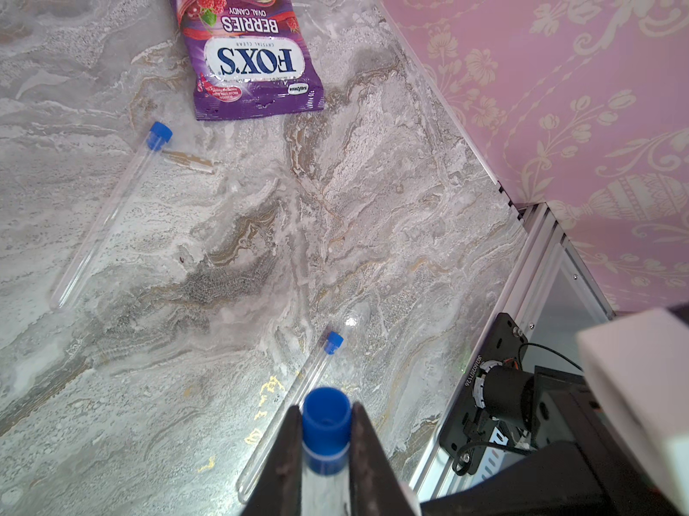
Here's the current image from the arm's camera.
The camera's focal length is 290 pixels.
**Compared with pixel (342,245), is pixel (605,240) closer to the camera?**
no

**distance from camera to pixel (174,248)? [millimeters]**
about 247 millimetres

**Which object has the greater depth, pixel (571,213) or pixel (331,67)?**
pixel (571,213)

